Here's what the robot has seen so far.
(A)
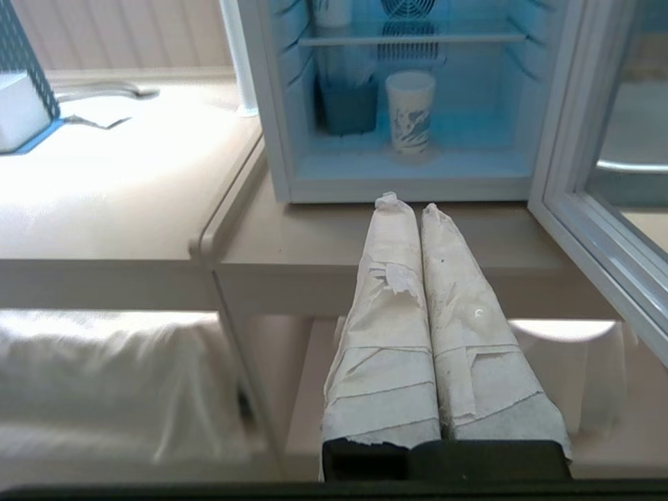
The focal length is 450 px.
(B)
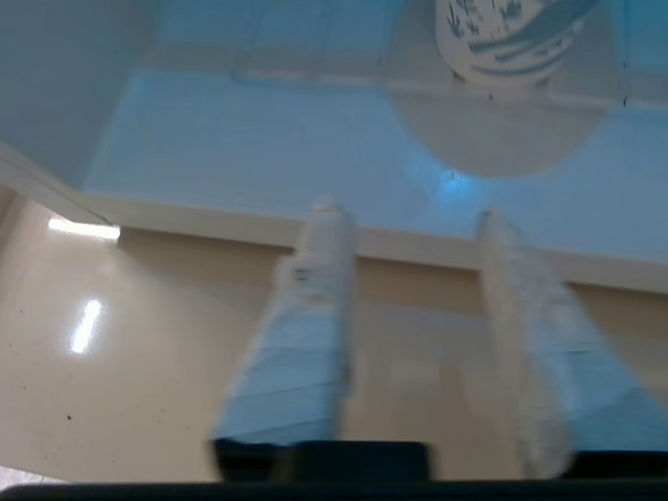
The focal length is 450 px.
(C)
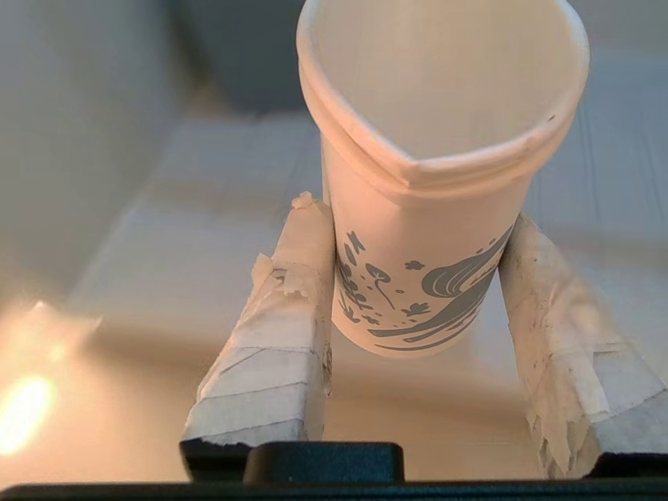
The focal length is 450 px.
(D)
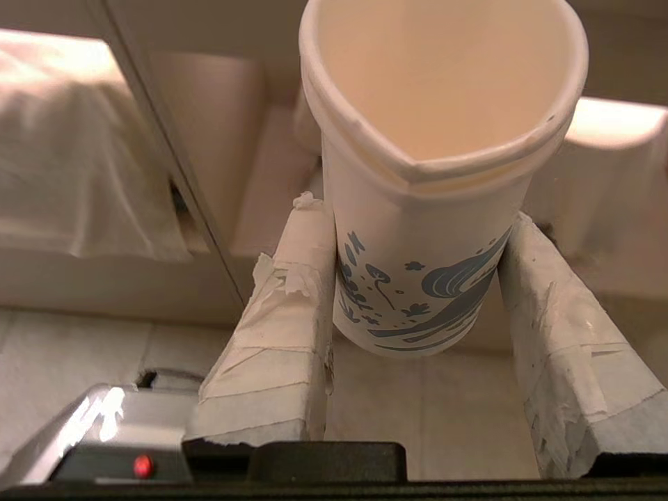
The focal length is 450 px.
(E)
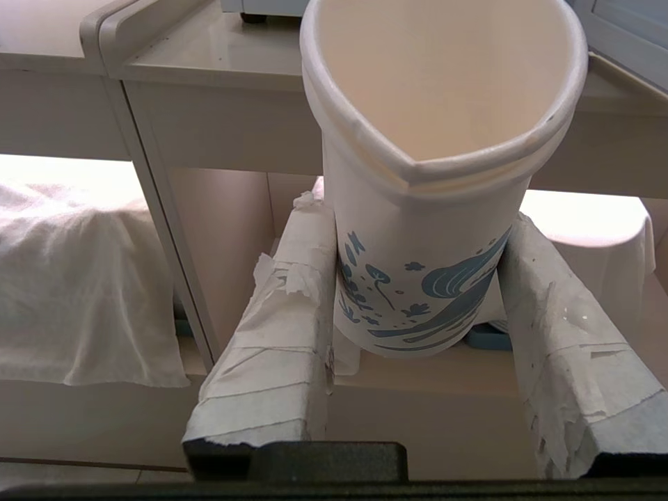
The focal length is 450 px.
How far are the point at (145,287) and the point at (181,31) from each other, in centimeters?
Straight line: 40.4cm.

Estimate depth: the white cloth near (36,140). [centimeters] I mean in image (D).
About 70.2cm from the camera.

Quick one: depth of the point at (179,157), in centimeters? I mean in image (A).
Its depth is about 81.9cm.

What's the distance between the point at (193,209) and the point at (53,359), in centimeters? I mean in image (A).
approx 53.0cm

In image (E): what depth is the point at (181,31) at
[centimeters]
I'd estimate 46.6cm.

